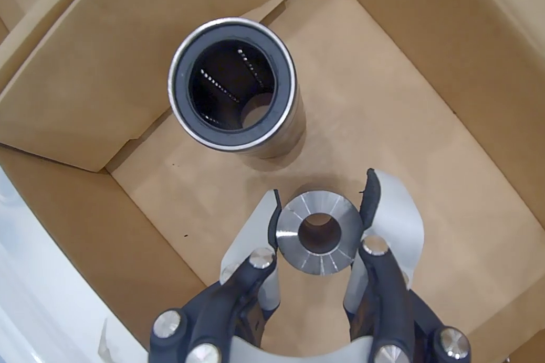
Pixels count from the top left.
Question: I need the width of the short metal cylinder near (x=234, y=96).
Answer: 4.9 cm.

Question: how far is it the brown cardboard box near (x=524, y=175) to the short metal cylinder near (x=234, y=96)
Answer: 16.9 cm.

Question: Find the distance between the short metal cylinder near (x=234, y=96) and the camera.
Answer: 13.9 cm.

Question: The brown cardboard box near (x=524, y=175) — depth?
Answer: 13.5 cm.

